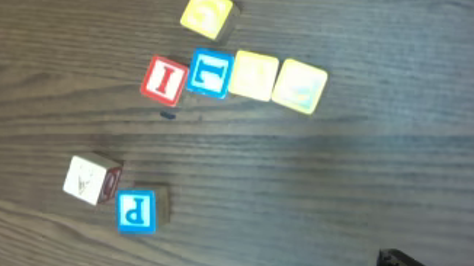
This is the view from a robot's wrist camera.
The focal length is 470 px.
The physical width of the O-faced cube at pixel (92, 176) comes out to 3.7 centimeters.
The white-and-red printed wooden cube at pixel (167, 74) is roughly 2.8 centimeters across.
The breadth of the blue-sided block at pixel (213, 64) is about 2.8 centimeters.
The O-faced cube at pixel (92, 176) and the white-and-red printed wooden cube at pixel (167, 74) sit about 9.6 centimeters from each other.
